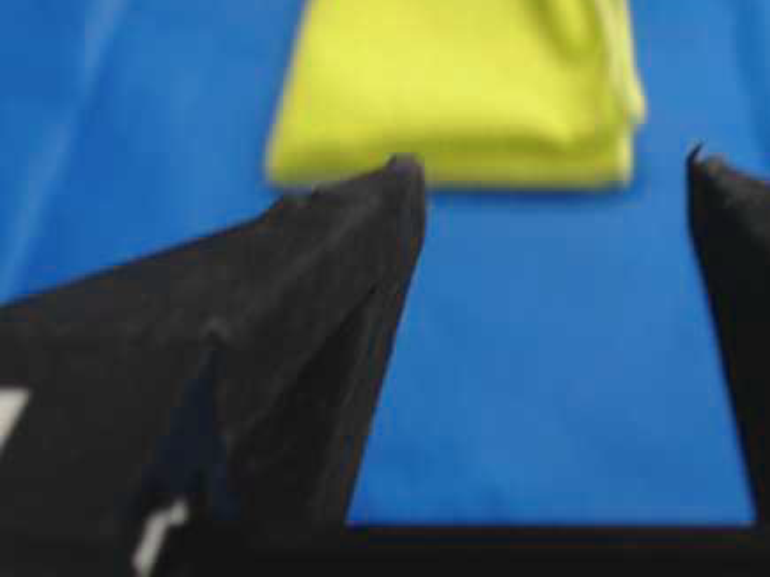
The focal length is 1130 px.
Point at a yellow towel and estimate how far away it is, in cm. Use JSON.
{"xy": [466, 46], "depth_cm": 45.0}
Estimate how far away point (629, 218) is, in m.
0.407
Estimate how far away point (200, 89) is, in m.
0.467
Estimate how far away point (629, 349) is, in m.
0.362
